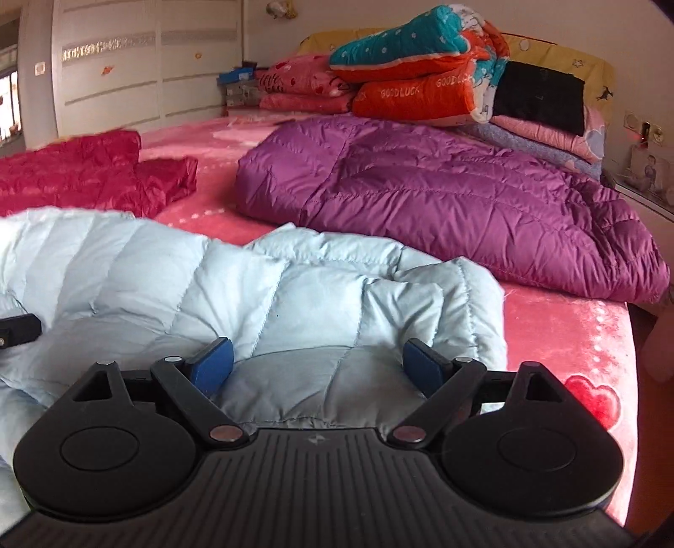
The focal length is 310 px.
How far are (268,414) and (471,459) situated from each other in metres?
0.082

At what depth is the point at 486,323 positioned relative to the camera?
0.141 meters

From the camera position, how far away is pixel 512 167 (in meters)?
0.319

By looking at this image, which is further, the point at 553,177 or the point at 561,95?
the point at 561,95

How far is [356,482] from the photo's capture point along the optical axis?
0.140 ft

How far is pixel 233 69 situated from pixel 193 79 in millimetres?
388

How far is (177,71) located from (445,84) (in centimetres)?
201.6

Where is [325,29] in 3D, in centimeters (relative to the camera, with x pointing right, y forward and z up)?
(3.0, 163.5, 158.4)

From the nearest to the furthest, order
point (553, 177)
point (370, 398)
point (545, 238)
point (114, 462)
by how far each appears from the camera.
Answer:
point (114, 462)
point (370, 398)
point (545, 238)
point (553, 177)

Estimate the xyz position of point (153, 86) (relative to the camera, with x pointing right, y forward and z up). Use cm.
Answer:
(-122.9, 177.8, 133.5)

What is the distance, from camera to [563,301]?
0.221 metres

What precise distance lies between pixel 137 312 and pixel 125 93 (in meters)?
2.348

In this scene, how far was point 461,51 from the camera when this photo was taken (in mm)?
765

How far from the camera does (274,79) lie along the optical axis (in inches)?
56.98

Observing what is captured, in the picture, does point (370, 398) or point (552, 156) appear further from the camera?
point (552, 156)

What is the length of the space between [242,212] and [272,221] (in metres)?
0.043

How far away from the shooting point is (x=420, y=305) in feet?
0.514

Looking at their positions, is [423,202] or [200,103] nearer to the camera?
[423,202]

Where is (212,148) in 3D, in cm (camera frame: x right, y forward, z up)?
(-25.1, 65.9, 27.8)

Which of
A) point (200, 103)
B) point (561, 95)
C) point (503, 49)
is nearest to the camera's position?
point (561, 95)

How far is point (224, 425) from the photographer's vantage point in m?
0.058

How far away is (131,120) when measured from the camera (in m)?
1.769
